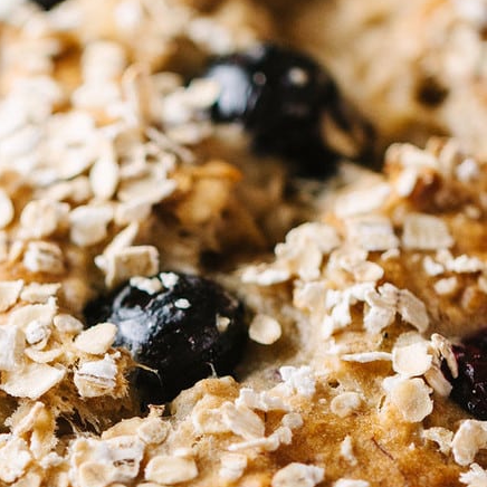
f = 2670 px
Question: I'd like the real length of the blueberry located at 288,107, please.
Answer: ~15 millimetres.

